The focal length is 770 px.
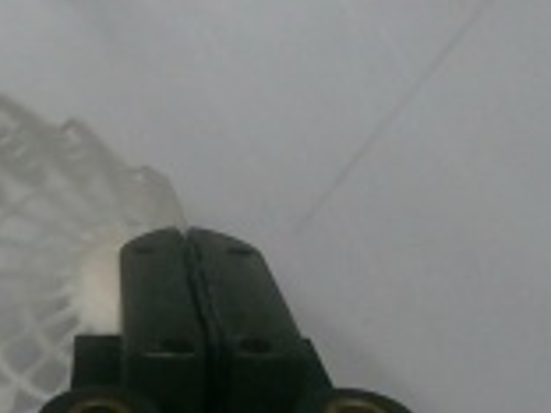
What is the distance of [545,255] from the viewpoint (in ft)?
0.670

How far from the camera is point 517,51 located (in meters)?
0.226

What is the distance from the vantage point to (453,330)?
19.2 centimetres

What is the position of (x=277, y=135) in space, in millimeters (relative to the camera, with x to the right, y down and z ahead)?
(-1, -18, 203)

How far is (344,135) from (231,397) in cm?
13.5

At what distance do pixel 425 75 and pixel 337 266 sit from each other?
0.060m

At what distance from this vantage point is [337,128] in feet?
0.680

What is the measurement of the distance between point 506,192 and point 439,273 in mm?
29

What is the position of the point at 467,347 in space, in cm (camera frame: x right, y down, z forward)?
(4.4, 3.4, 19.1)

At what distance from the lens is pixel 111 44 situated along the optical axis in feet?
0.674

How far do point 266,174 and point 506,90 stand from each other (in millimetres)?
69

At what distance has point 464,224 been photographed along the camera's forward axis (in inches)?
8.01

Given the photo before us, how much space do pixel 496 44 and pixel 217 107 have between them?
0.257ft

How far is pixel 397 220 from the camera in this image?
7.89 inches

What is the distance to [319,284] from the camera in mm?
190

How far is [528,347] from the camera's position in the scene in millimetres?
194

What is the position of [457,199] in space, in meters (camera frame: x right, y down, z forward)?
(0.044, -0.001, 0.206)
